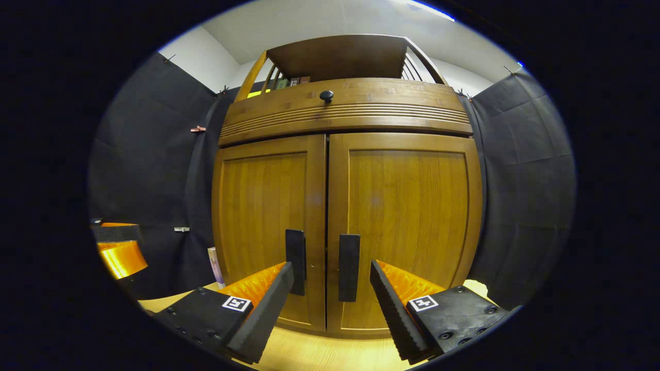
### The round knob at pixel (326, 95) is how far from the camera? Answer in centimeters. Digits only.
25.8

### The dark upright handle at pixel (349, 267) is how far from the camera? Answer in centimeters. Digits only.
22.0

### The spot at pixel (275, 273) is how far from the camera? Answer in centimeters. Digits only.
12.2

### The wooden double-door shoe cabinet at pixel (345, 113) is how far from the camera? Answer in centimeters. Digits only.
26.6

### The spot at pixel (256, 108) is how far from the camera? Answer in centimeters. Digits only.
30.8

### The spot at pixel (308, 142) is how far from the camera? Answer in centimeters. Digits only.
27.6

